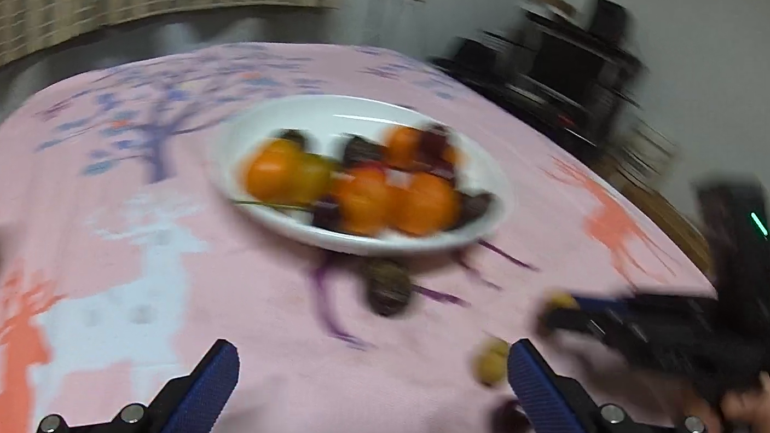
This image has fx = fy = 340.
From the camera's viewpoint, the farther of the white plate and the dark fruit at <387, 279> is the white plate.
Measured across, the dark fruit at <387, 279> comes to 3 cm.
